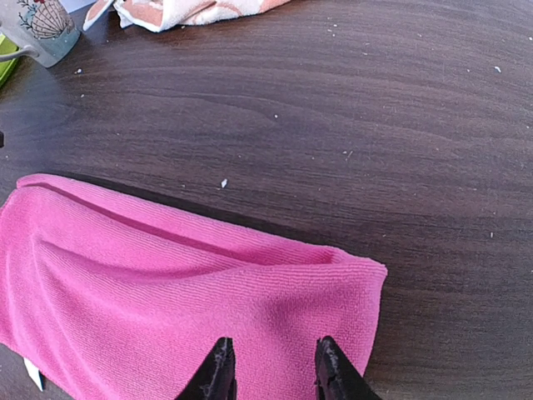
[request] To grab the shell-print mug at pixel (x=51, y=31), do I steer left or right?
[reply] left
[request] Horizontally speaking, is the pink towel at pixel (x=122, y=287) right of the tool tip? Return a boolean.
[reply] false
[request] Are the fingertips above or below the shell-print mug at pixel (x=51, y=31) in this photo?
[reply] below
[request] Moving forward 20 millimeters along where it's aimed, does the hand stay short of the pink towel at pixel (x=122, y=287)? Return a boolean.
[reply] true
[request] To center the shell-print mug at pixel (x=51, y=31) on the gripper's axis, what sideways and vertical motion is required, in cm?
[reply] left 28.2 / up 18.6
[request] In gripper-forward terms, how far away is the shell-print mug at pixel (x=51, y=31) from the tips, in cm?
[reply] 24.0
